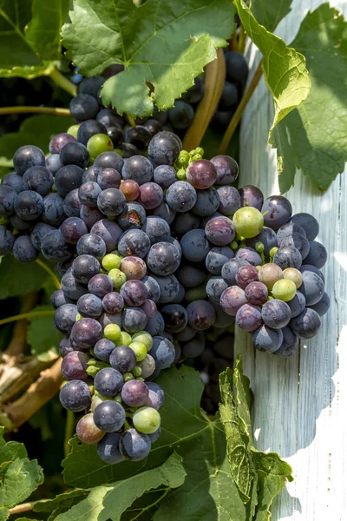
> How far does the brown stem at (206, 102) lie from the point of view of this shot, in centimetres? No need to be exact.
47
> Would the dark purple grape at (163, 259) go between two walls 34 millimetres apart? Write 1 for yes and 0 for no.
1
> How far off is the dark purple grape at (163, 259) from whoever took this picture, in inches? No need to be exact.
15
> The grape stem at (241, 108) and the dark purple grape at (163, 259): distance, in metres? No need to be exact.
0.13
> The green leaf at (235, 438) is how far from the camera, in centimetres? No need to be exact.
40
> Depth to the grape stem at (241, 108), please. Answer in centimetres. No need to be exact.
48
